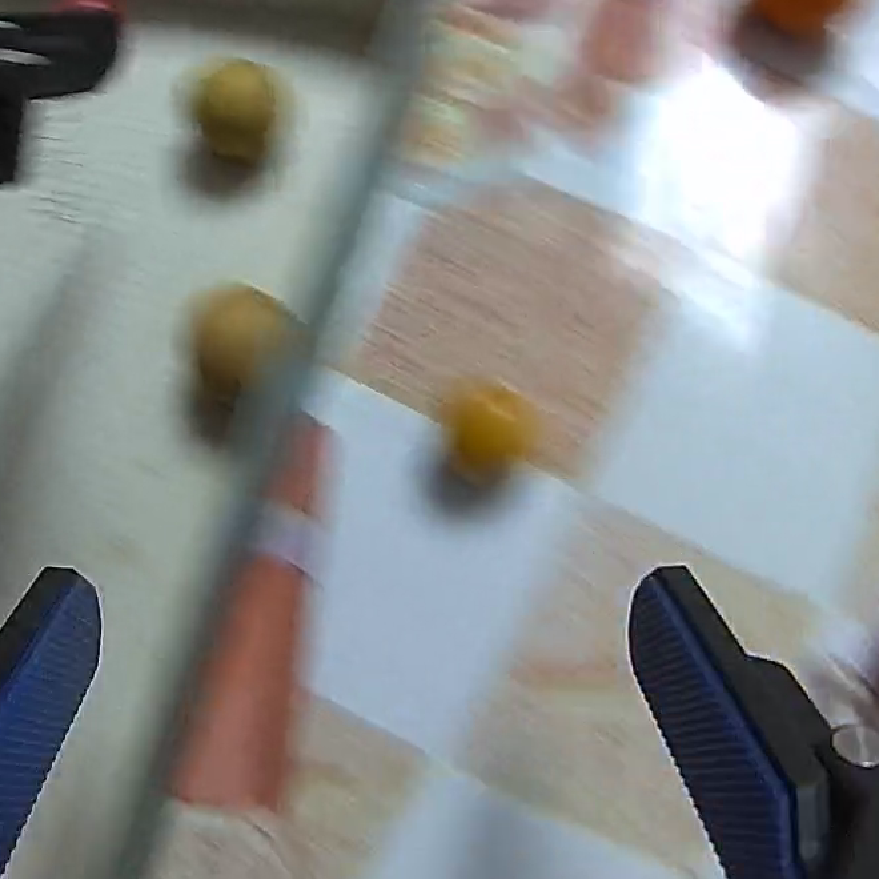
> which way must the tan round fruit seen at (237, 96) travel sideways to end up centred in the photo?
right
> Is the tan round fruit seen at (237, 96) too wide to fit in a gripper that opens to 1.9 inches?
no
